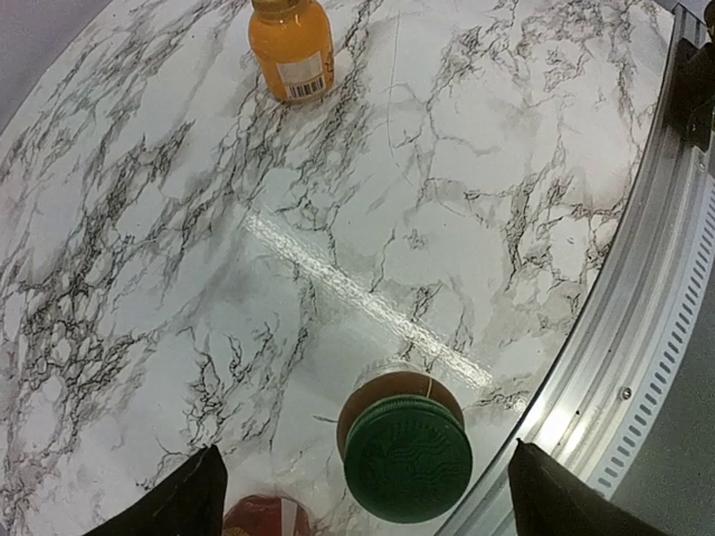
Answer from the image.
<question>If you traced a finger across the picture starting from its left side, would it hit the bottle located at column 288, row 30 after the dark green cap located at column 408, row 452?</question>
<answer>no</answer>
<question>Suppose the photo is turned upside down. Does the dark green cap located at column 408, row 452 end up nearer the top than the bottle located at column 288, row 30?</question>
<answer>yes</answer>
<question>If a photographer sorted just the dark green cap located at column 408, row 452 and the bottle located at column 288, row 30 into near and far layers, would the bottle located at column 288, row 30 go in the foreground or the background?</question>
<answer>the background</answer>
